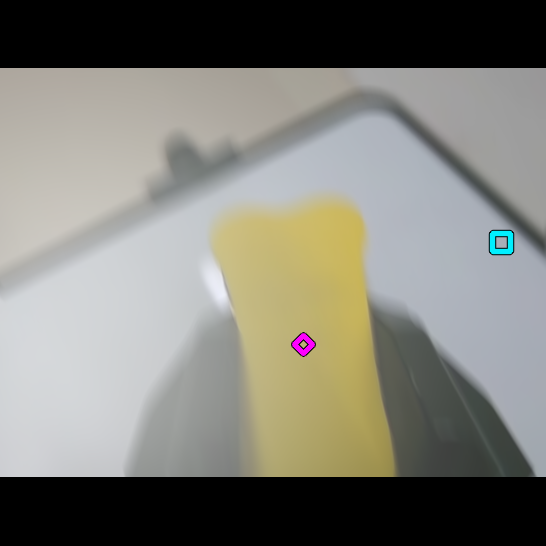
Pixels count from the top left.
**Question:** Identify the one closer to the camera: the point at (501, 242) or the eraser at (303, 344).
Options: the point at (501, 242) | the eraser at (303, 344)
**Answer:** the eraser at (303, 344)

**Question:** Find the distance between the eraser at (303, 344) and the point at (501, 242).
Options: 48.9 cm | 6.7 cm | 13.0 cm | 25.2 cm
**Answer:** 6.7 cm

